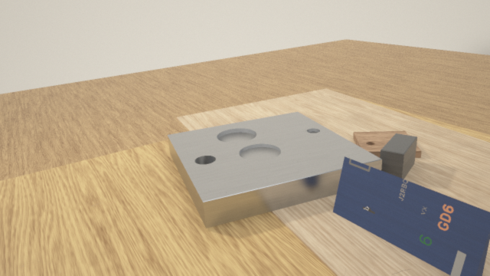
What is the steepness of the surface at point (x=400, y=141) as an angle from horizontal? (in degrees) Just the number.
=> 0
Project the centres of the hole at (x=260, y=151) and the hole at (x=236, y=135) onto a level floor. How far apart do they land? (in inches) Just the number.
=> 2.6
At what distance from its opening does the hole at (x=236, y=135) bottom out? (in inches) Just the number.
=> 0.2
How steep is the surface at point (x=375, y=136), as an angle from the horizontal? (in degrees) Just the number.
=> 0
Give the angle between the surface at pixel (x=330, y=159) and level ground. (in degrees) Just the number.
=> 0
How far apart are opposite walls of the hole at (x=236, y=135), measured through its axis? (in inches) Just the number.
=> 2.1
